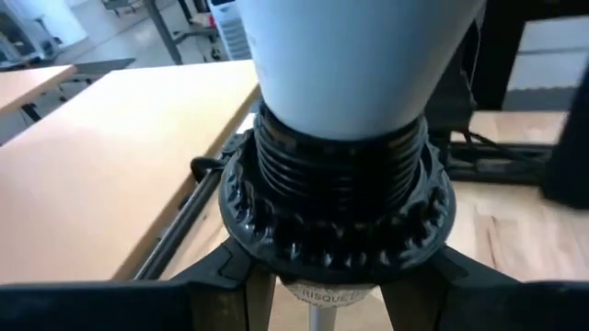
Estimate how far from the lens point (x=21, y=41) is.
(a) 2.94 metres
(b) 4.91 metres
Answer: a
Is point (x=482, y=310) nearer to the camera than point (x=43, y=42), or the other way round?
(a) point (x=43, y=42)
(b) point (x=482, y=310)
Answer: b
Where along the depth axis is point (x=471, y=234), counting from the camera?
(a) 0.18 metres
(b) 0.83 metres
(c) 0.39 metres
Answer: c
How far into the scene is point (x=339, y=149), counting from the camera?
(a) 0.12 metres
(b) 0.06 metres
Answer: b
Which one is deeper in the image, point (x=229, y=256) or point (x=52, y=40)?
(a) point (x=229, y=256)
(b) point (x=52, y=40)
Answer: b
